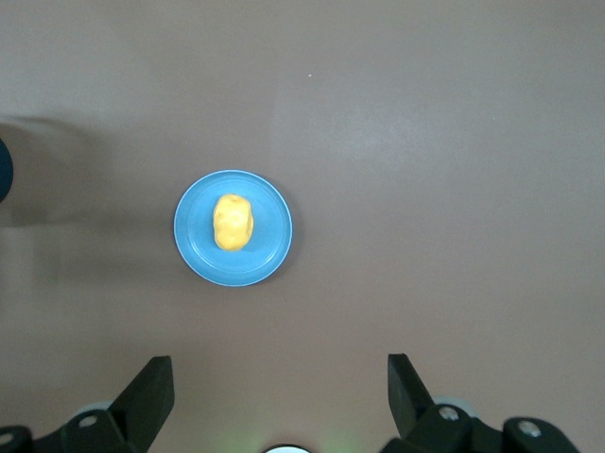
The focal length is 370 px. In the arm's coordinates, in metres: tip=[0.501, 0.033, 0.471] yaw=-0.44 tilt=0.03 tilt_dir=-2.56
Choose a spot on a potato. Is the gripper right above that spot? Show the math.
Potato: at (232, 222)
Spot straight below the gripper: (300, 222)
Error right in the picture: about -0.107 m
Error up in the picture: about 0.011 m
Picture right, in the arm's axes = (cos(yaw), sin(yaw)) = (cos(-0.44), sin(-0.44)) = (0.905, -0.426)
Picture up, in the arm's axes = (-sin(yaw), cos(yaw)) = (0.426, 0.905)
Move = error right * picture right + error up * picture up = -0.107 * (0.905, -0.426) + 0.011 * (0.426, 0.905) = (-0.092, 0.056) m
Target = tip + move = (0.501, 0.033) + (-0.092, 0.056) = (0.409, 0.089) m
Distance to move = sqrt((-0.092)^2 + 0.056^2) = 0.108 m
Lined up (within 0.02 m)? 0.108 >= 0.02, so no
